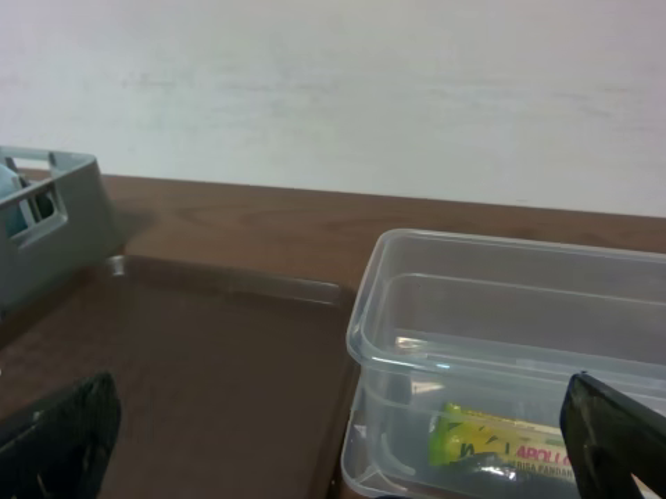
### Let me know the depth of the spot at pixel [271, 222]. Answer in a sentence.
The image puts the spot at pixel [271, 222] at a depth of 22 inches.

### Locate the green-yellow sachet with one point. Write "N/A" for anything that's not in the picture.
[505, 441]

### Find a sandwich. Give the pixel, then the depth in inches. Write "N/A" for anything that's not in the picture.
N/A

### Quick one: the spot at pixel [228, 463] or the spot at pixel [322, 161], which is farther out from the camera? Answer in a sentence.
In terms of distance to the camera, between the spot at pixel [322, 161] and the spot at pixel [228, 463] the larger belongs to the spot at pixel [322, 161].

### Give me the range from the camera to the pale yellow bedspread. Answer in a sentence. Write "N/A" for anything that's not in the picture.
N/A

